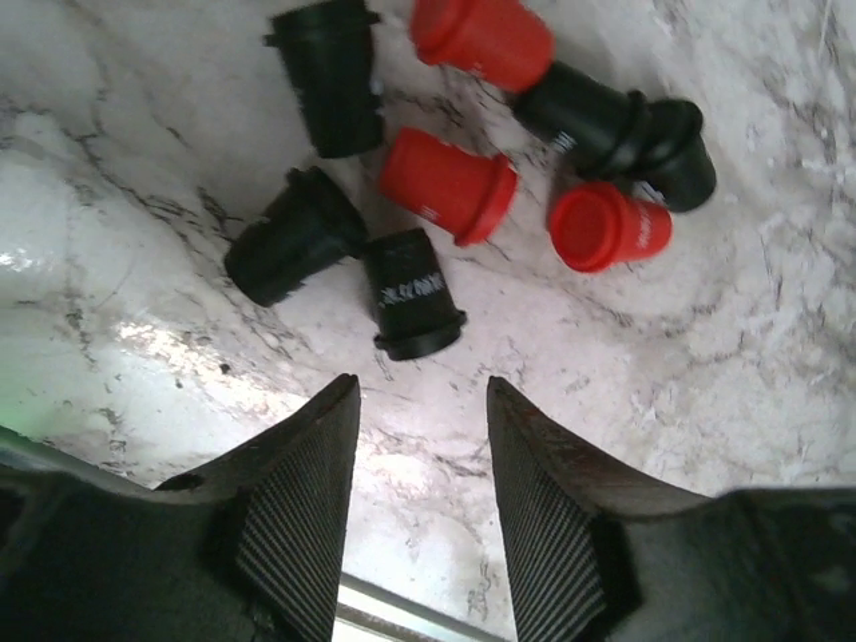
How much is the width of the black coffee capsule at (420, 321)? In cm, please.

2.6 cm

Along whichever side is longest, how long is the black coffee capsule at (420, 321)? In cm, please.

4.4 cm

